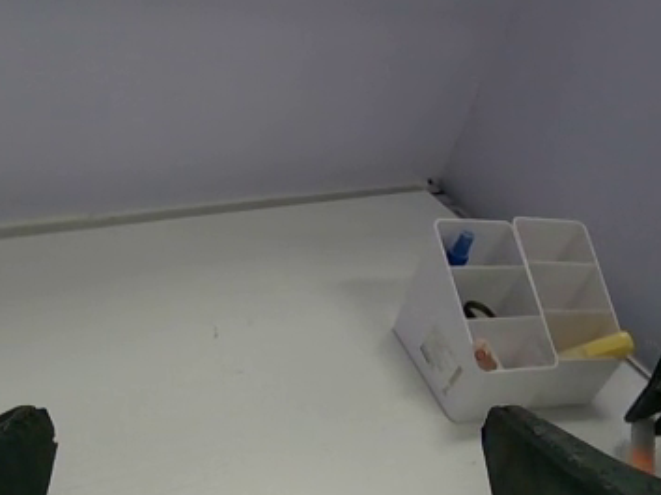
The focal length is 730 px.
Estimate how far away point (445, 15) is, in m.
0.907
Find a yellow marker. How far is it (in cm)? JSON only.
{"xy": [615, 346], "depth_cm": 72.3}
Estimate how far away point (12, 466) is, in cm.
13.1
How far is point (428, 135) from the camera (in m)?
1.045
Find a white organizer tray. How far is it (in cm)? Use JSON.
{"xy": [533, 268], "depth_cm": 73.9}
